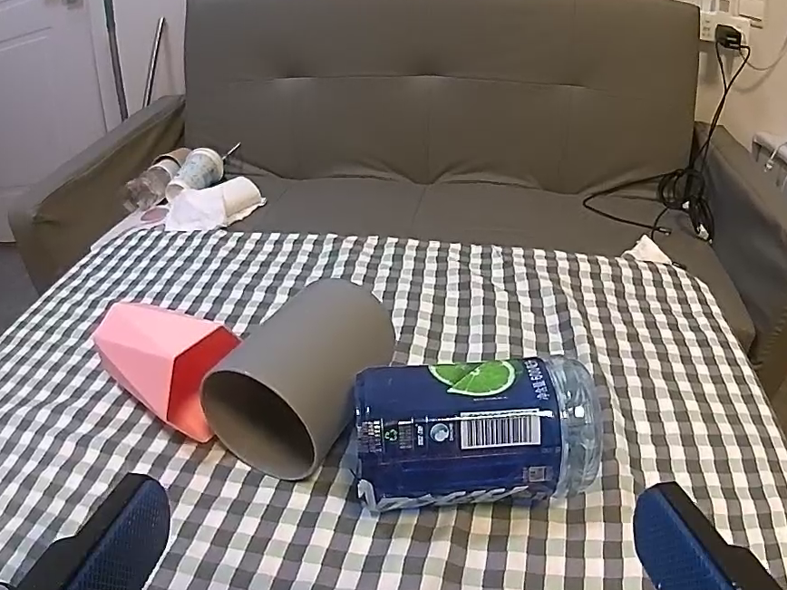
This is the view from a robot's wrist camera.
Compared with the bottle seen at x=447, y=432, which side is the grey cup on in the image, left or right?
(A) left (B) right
(A)

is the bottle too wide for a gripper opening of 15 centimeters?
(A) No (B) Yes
(A)

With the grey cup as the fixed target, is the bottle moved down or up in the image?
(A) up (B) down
(A)

